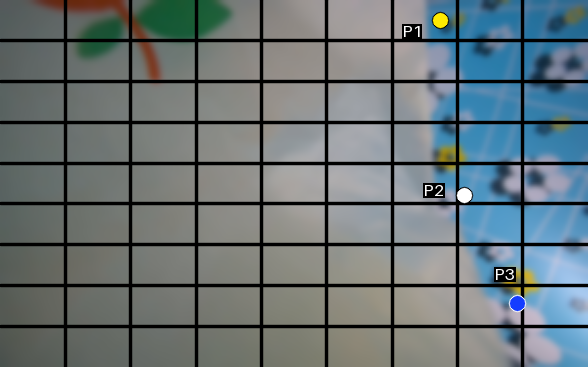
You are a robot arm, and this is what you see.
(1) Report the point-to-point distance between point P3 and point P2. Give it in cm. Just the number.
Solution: 32.4
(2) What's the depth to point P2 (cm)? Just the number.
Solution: 64.1
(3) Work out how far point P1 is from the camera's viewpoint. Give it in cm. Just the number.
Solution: 62.0
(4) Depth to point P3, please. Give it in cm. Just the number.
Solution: 60.7
